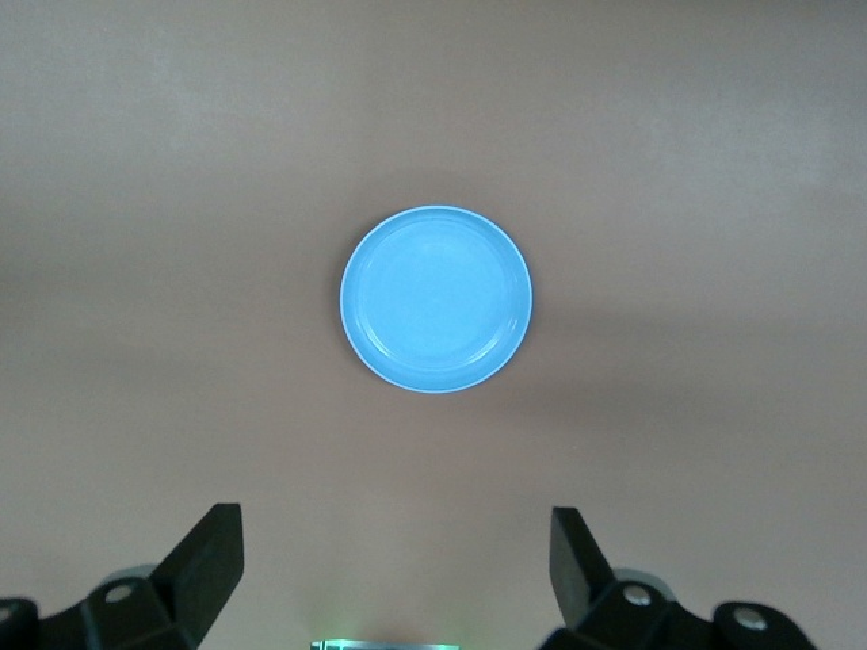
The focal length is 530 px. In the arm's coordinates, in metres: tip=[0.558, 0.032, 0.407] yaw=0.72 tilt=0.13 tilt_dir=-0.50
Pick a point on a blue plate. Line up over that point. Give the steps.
Blue plate: at (436, 298)
Where the gripper would land: (405, 294)
Error right in the picture ≈ 0.033 m
Error up in the picture ≈ -0.005 m
Picture right, in the arm's axes = (cos(yaw), sin(yaw)) = (cos(0.72), sin(0.72)) = (0.752, 0.659)
Picture up, in the arm's axes = (-sin(yaw), cos(yaw)) = (-0.659, 0.752)
Move = error right × picture right + error up × picture up = 0.033 × (0.752, 0.659) + (-0.005) × (-0.659, 0.752) = (0.028, 0.018) m
Target = tip + move = (0.558, 0.032) + (0.028, 0.018) = (0.586, 0.050) m
Length of the move = √(0.028² + 0.018²) = 0.033 m
Lined up before moving (within 0.02 m)? 0.033 ≥ 0.02, so no
